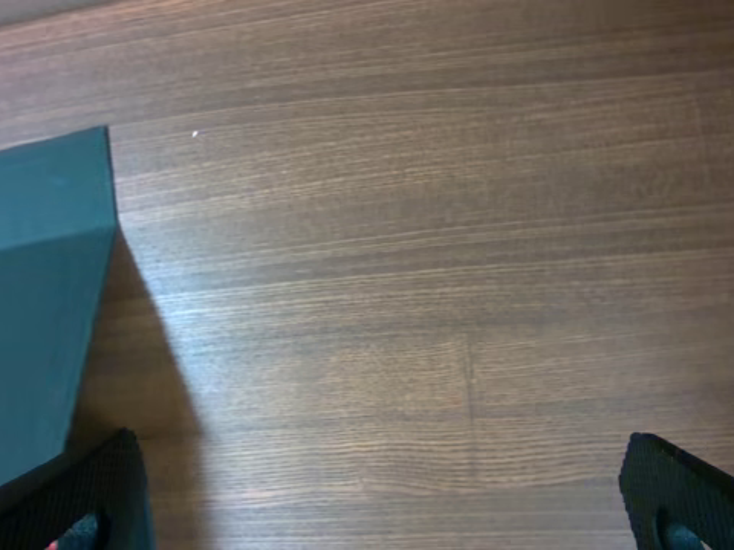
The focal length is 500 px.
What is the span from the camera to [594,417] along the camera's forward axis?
31.1cm

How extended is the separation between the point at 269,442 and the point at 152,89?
27.5 centimetres

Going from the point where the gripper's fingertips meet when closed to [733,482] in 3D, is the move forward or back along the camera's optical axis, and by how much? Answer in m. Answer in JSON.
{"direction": "back", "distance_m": 0.024}

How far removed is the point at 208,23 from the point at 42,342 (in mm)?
255

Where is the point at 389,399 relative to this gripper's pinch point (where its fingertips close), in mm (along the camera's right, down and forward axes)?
(12, 49, 237)

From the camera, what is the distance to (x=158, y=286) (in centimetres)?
36.4

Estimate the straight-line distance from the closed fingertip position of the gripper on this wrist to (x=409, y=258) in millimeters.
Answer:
248

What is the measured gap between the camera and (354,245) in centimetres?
34.4

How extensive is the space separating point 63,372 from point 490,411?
27.0cm

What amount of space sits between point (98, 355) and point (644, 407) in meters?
0.377

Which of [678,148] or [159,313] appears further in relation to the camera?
[159,313]

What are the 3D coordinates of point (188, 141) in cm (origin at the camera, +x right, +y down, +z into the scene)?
(-13.1, -9.9, 36.9)

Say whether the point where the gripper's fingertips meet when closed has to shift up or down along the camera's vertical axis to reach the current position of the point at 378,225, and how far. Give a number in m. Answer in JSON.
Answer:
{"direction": "up", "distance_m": 0.069}

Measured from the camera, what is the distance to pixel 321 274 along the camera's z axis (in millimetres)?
346

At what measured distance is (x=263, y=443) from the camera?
0.342 meters

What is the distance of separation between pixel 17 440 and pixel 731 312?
1.445 feet

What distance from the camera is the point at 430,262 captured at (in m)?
0.335

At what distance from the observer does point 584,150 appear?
0.326 metres

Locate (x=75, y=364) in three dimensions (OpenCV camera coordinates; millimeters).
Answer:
(-181, 56, 312)

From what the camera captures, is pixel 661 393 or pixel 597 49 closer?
pixel 661 393

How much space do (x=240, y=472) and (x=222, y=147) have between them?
23.1 cm

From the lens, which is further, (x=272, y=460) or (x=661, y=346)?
(x=272, y=460)

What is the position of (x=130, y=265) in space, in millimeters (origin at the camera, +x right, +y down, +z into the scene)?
(-173, -7, 368)

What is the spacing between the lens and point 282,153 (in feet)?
1.173

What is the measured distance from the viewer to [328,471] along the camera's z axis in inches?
13.15
